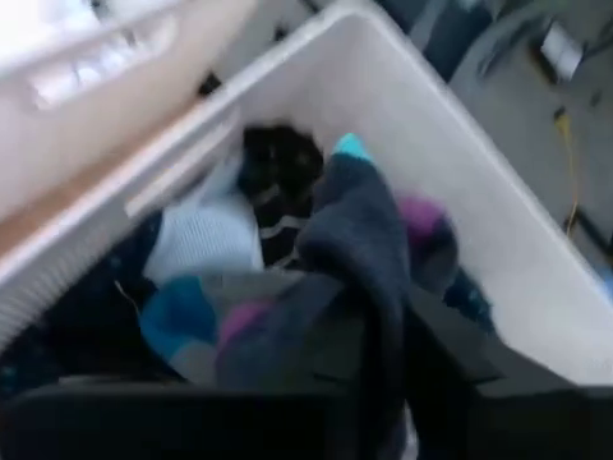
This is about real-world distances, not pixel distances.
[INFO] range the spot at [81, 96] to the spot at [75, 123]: 3.6 cm.
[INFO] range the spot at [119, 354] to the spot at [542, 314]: 32.6 cm.
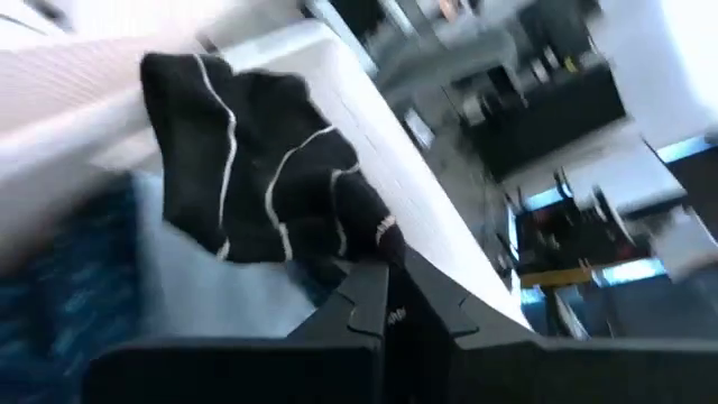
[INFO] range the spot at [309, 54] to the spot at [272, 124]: 15.2 cm.
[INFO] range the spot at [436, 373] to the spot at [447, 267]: 29.0 cm.
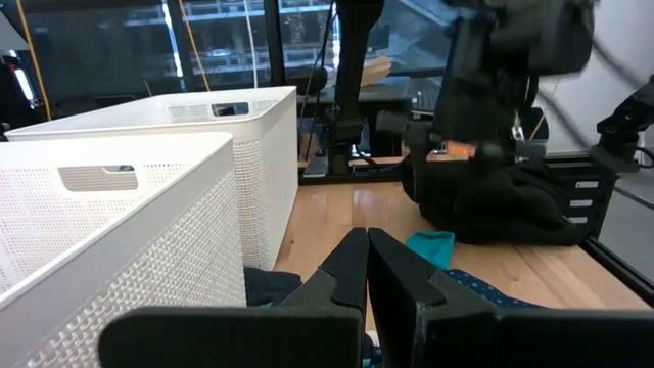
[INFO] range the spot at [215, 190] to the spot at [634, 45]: 369.0 cm.
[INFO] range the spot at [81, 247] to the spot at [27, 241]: 32.8 cm.
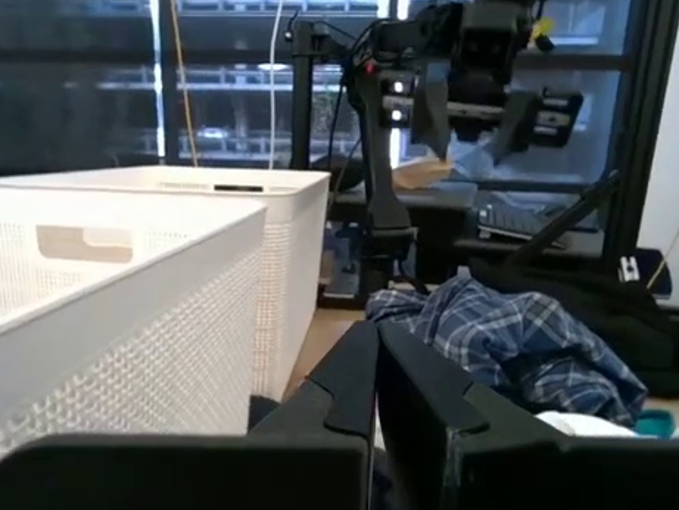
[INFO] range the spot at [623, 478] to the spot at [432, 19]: 61.3 cm.
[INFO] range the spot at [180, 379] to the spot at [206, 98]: 329.2 cm.
